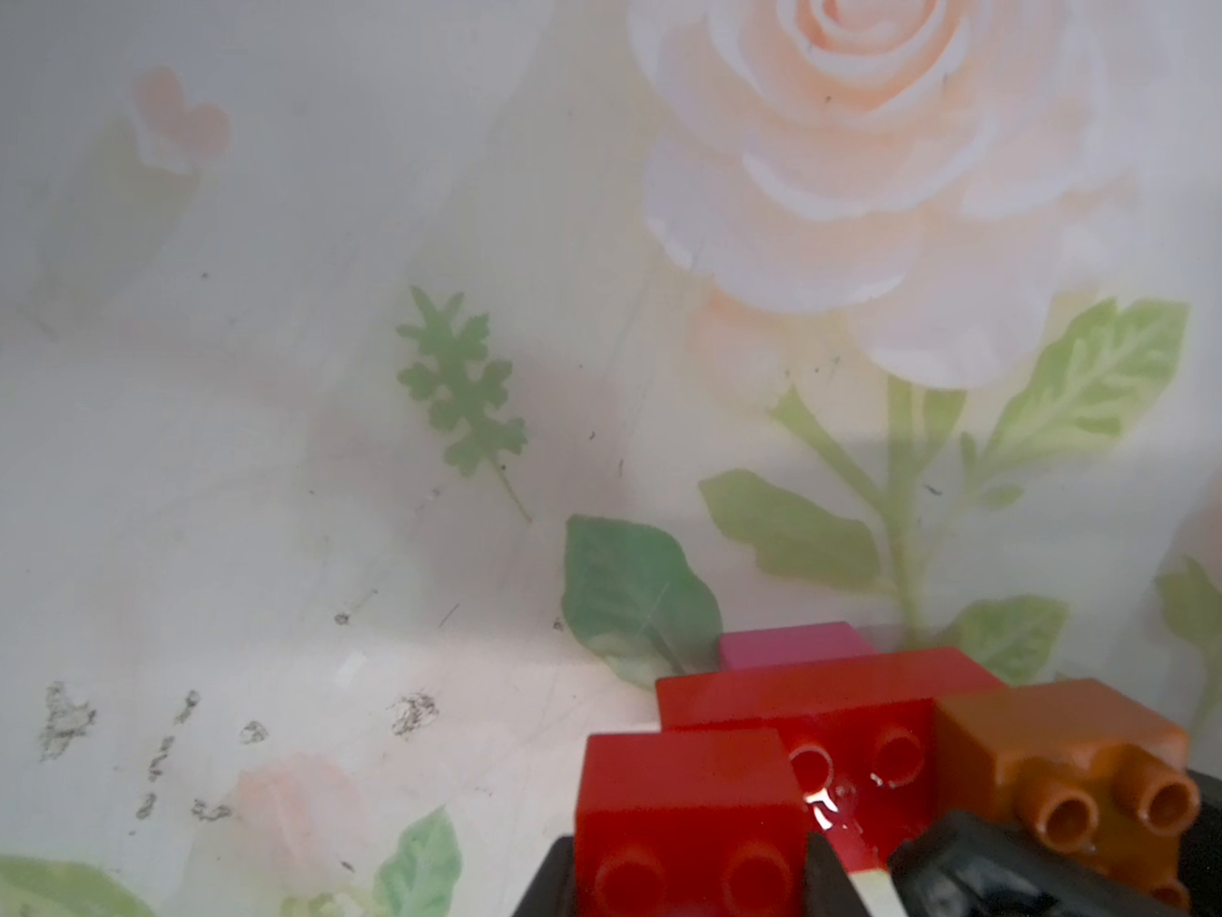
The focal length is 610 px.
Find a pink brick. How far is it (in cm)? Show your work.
Pixel: (793, 644)
Edge pixels: (718, 653), (865, 638)
Size in the image = √((865 − 718)² + (653 − 638)²) = 148 px
Actual size ≈ 3.4 cm
Depth = focal length × actual size ÷ size in the image = 610 × 3.4 ÷ 148 = 14.0 cm
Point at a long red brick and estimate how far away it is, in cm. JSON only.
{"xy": [825, 704], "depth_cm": 11.2}
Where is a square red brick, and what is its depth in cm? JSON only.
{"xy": [685, 848], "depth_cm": 7.9}
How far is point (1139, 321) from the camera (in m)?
0.144
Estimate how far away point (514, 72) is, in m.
0.121
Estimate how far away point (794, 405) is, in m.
0.138
